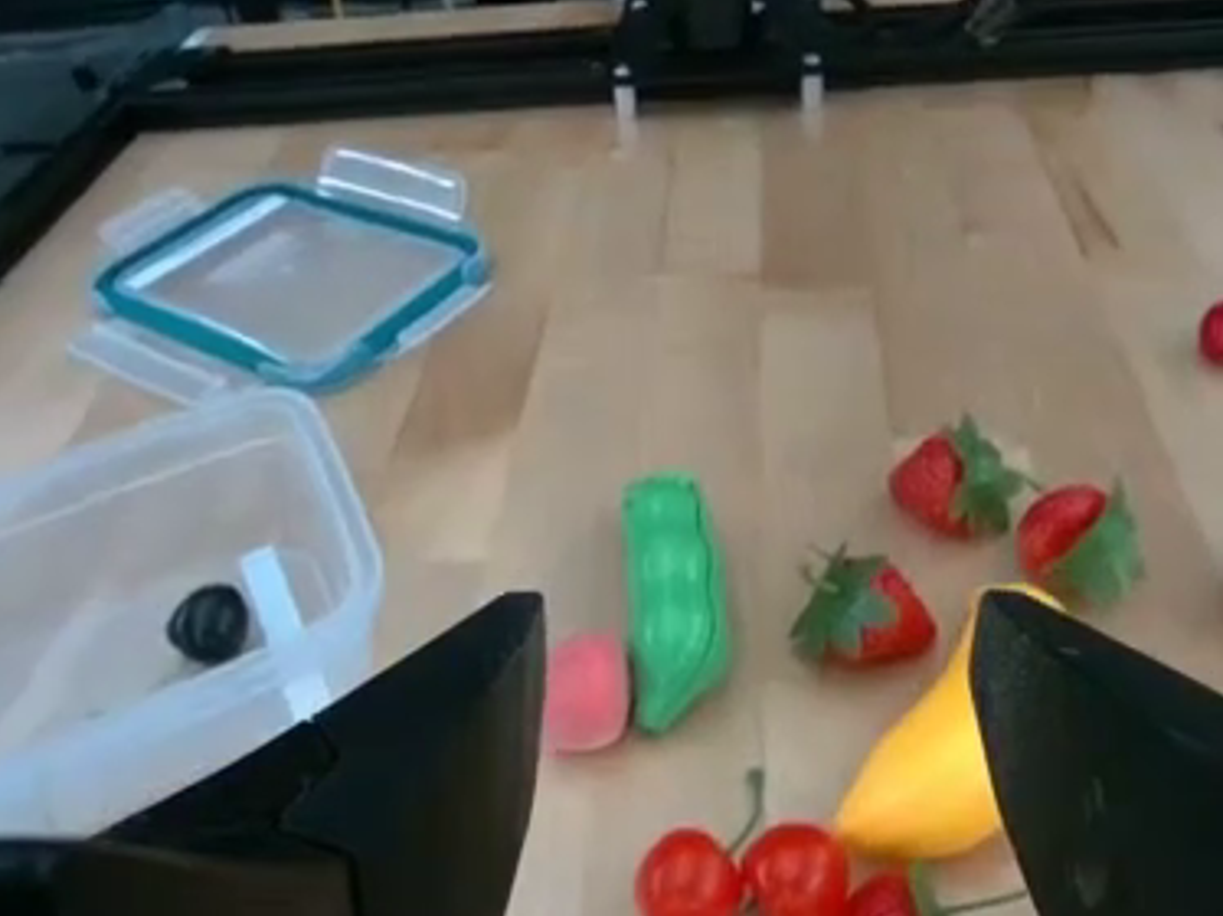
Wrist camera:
From the camera's view, would pushing the green pea pod on its left side make it slide toward the strawberry near (x=861, y=626)? yes
Which way should the gripper drift, left or right, to bump into the strawberry near (x=861, y=626)? right
